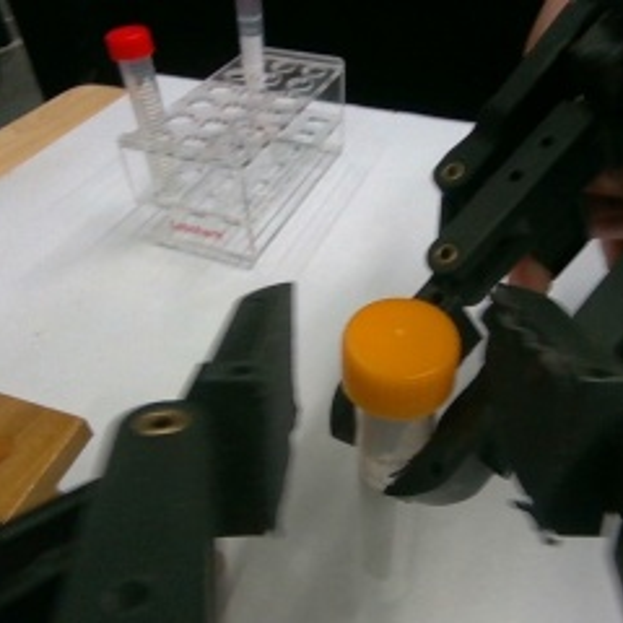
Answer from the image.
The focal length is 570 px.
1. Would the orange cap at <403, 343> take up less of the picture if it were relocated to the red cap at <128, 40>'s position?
Yes.
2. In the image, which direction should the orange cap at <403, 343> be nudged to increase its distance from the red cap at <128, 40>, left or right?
Right.
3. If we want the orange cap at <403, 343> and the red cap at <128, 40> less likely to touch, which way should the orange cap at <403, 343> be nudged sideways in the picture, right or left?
Right.
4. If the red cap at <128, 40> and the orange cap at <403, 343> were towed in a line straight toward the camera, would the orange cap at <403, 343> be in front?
Yes.
